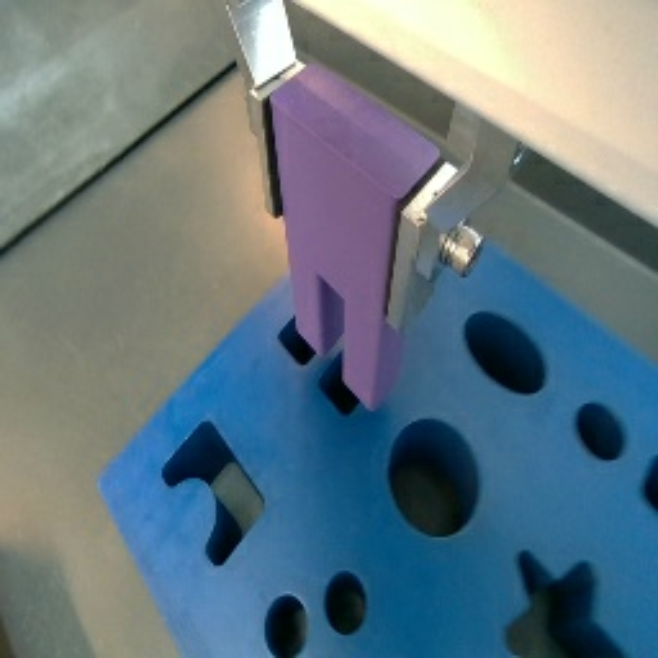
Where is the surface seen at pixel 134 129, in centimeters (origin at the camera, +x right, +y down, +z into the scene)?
(-18.2, -14.6, 38.8)

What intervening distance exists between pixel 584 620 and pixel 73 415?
30.4 cm

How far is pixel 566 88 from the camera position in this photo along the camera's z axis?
64mm

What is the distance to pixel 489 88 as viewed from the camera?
7.2cm

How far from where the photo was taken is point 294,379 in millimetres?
214

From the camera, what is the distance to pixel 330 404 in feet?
0.676

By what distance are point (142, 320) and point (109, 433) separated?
6.8 centimetres

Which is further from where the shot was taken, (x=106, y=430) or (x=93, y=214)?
(x=93, y=214)

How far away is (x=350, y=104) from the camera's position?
4.77 inches

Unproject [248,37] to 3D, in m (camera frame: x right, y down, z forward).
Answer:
(-0.022, -0.066, 0.120)

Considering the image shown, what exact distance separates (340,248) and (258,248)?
0.648 ft

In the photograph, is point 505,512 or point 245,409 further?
point 245,409

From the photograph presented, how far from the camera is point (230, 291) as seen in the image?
0.306 m

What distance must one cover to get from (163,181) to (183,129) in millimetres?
56

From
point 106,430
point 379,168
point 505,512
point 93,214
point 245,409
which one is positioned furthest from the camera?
point 93,214

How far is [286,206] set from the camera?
14.8 centimetres

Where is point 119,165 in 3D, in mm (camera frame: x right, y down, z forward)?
(-194, -117, 382)

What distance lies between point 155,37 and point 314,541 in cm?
39.9

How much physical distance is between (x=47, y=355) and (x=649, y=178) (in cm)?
34.7

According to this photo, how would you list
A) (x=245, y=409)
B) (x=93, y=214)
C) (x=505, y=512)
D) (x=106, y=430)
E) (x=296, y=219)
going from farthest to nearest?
1. (x=93, y=214)
2. (x=106, y=430)
3. (x=245, y=409)
4. (x=505, y=512)
5. (x=296, y=219)

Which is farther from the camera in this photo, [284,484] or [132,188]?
[132,188]

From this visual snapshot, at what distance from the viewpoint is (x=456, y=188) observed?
102 millimetres

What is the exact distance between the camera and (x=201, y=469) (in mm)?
228
